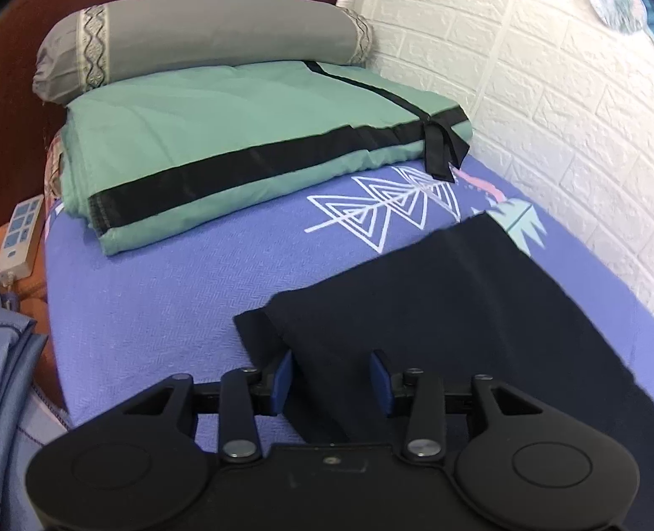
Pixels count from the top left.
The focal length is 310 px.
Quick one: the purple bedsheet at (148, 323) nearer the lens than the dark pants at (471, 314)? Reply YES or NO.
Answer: YES
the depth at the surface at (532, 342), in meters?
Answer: 0.184 m
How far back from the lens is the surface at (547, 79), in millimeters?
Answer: 345 mm
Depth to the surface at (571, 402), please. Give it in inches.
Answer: 6.1 in
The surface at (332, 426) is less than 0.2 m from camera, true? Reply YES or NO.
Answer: YES
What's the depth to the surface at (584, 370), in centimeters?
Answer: 17.2 cm
